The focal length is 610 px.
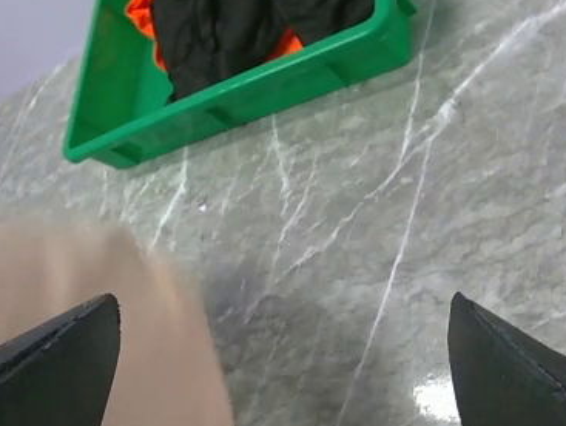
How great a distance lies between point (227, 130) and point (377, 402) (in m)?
0.291

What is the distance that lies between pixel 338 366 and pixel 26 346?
0.316 m

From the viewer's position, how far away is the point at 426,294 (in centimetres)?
38.0

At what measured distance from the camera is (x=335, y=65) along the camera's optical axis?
0.454 metres

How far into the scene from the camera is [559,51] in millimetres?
382

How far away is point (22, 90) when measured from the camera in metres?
0.898

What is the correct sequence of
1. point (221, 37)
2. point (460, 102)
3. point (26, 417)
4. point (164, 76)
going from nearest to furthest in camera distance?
point (26, 417), point (460, 102), point (221, 37), point (164, 76)

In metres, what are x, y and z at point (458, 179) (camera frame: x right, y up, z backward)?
(0.115, 0.022, -0.395)

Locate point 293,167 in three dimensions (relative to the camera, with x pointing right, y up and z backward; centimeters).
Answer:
(0.9, 3.6, -49.3)

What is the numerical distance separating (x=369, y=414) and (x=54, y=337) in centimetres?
29.8

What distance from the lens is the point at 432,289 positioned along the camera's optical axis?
0.378 meters

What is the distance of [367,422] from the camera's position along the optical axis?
14.71 inches

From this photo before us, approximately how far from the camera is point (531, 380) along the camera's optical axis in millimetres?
91

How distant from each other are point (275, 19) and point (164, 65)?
135mm

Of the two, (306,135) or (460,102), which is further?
(306,135)

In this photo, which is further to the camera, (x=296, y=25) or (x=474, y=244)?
(x=296, y=25)

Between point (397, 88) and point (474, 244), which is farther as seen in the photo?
point (397, 88)

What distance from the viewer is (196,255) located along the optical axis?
529 mm

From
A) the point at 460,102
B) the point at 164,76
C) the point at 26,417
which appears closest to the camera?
the point at 26,417

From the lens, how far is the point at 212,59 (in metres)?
0.559

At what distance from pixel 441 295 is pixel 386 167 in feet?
0.353

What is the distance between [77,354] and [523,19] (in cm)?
38.6

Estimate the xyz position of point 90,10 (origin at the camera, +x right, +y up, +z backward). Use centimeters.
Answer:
(-23.8, 25.0, -76.2)
